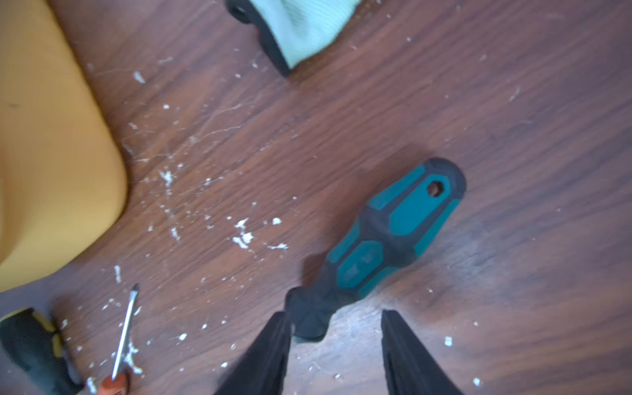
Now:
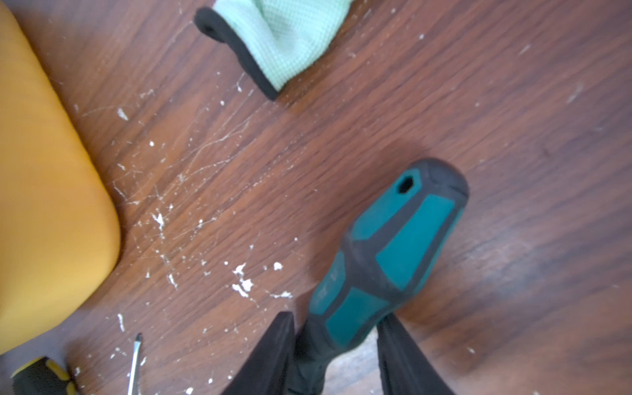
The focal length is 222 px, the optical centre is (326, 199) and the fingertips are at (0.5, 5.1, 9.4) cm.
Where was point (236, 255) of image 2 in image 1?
[239, 211]
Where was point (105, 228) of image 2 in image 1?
[116, 179]
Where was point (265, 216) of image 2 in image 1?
[269, 176]
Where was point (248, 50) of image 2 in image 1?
[270, 32]
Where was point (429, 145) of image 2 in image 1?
[409, 125]
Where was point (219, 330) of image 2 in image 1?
[217, 279]
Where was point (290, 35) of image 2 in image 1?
[304, 24]
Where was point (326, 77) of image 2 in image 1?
[330, 63]
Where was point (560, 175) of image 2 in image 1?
[501, 155]
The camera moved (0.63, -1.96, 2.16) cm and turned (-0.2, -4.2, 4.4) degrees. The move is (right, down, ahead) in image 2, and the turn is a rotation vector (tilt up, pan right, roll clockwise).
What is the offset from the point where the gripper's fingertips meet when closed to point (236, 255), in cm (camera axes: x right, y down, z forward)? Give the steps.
Match in image 1: (239, 211)
Lens distortion: small
Without the rotation = (239, 211) rotated by (0.2, 4.2, -4.4) degrees = (258, 216)
Parallax in y = 216 − 255 = -39 px
Pixels from centre = 216 − 199 = 17 px
Depth = (focal length × move down − pixels from centre × move ahead) / parallax = (222 × (-1.96) − 17 × 2.16) / (-39) = (-435.12 − 36.72) / (-39) = -471.84 / (-39) = 12.1 cm
Right of the camera ≈ -5.0 cm
Down from the camera ≈ 2.9 cm
From the fingertips = (right, down, depth) − fingertips = (-5.0, 2.9, 12.1) − (0.5, 5.1, 9.4) = (-5.5, -2.2, 2.7) cm
If I closed now, would that point be between the fingertips? no
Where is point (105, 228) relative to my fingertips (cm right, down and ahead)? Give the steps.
Match in image 1: (116, 179)
Lens distortion: small
Without the rotation = (116, 179) rotated by (0.2, 4.2, -4.4) degrees = (144, 194)
Parallax in x = 144 − 105 = 39 px
Pixels from centre = 144 − 326 = -182 px
Depth = (focal length × move right − pixels from centre × move ahead) / parallax = (222 × 0.63 − (-182) × 2.16) / 39 = (139.86 − (-393.12)) / 39 = 532.98 / 39 = 13.7 cm
Right of the camera ≈ -13.8 cm
Down from the camera ≈ 1.7 cm
From the fingertips = (right, down, depth) − fingertips = (-13.8, 1.7, 13.7) − (0.5, 5.1, 9.4) = (-14.3, -3.4, 4.3) cm
If I closed now, would that point be between the fingertips? no
